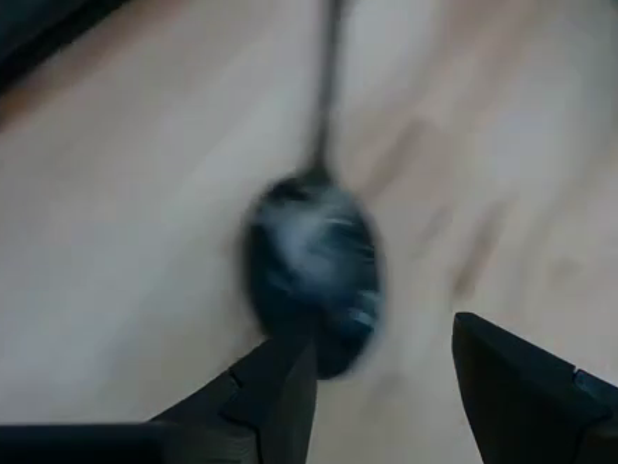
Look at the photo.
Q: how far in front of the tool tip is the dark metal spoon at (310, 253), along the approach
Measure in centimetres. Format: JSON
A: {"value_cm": 3.4}
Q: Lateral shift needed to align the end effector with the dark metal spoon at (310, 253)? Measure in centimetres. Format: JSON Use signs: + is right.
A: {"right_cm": -2.1}
